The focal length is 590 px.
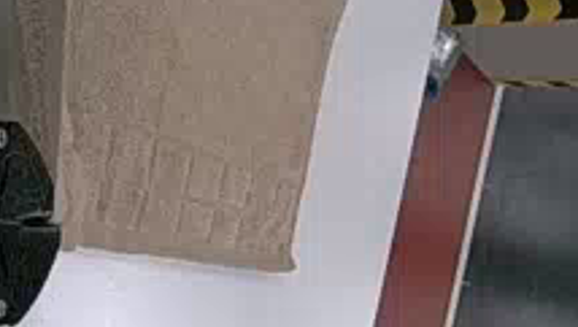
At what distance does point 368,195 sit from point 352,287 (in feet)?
0.288

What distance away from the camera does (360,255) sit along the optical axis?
0.555 m

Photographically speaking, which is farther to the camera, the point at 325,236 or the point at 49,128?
the point at 325,236

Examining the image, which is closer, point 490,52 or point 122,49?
point 122,49

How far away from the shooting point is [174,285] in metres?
0.377

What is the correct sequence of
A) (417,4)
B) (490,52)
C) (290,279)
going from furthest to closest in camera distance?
1. (490,52)
2. (417,4)
3. (290,279)

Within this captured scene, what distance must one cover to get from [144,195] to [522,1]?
2.162 m

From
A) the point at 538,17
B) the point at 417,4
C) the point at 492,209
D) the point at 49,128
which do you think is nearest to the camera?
the point at 49,128

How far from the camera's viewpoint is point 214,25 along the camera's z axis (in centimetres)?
36.8

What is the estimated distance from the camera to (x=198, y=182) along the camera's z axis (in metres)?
0.371

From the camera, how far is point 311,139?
457 mm

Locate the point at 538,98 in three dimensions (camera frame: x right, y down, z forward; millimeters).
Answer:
(1512, -384, 3705)

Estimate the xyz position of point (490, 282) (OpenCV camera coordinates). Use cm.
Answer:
(115.9, 69.3, 341.1)

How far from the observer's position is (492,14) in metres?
2.288

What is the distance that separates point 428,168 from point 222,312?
2.235 metres

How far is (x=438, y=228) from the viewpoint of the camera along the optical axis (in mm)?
2720

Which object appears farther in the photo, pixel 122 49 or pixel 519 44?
pixel 519 44

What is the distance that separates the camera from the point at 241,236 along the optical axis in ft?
1.339

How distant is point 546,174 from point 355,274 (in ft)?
12.687

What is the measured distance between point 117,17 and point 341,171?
25.8 centimetres

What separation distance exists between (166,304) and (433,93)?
206.1cm

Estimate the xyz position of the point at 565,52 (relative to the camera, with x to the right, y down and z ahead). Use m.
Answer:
(1.107, -0.438, 2.468)

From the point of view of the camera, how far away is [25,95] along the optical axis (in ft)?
0.937
